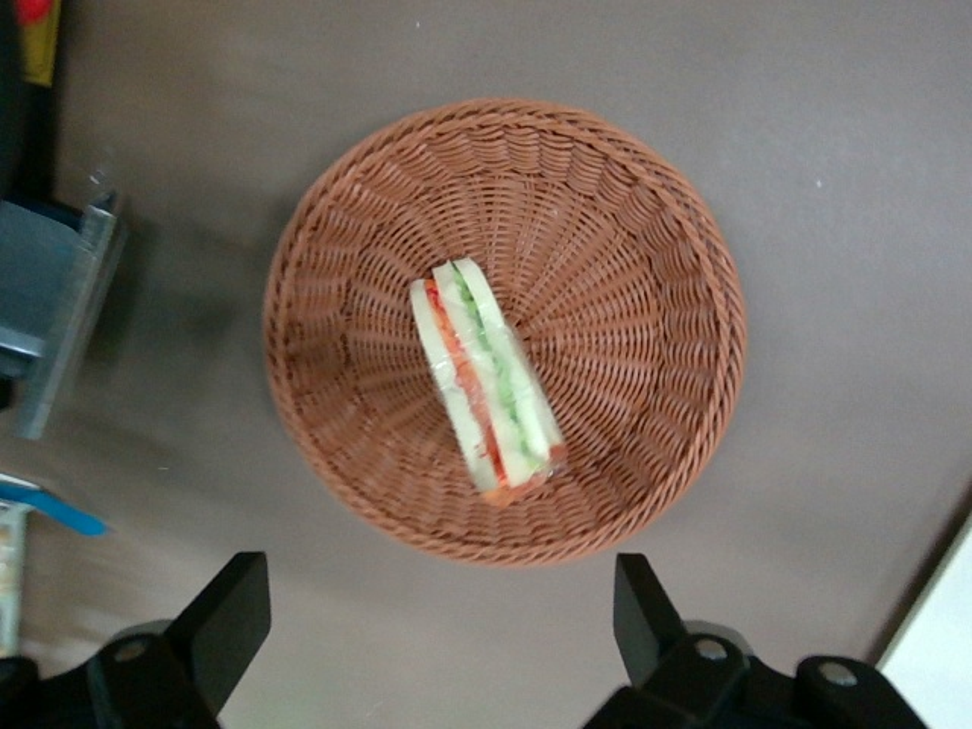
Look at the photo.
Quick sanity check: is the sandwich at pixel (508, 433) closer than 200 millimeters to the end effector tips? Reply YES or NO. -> YES
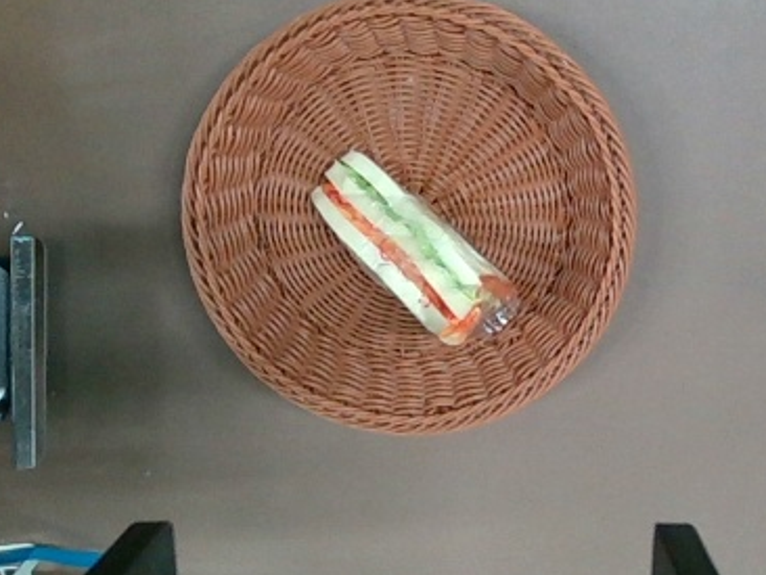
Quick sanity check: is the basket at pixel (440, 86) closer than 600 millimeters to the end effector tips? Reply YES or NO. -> YES
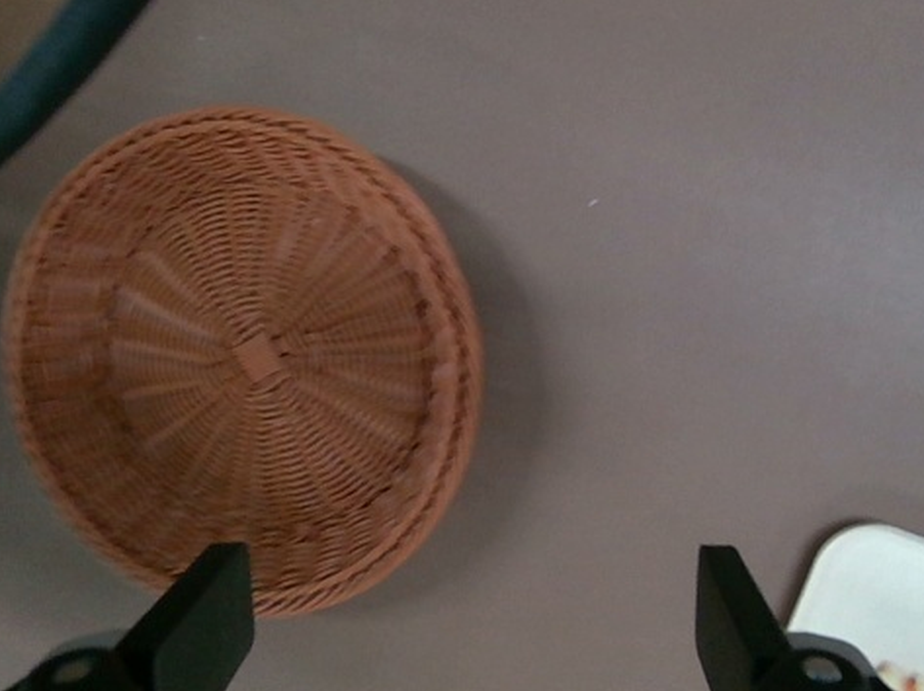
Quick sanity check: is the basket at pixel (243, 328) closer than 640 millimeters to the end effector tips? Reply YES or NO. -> YES
